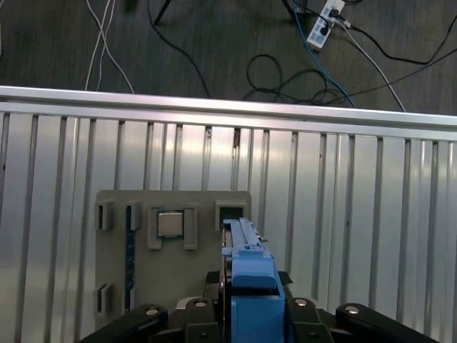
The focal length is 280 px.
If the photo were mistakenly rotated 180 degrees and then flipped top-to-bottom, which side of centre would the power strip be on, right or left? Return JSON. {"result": "left"}
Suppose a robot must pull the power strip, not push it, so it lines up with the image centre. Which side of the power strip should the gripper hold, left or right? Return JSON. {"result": "left"}
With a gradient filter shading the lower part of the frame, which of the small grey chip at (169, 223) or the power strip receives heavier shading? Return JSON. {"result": "the small grey chip"}
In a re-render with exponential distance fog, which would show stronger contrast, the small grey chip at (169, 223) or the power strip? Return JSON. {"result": "the small grey chip"}
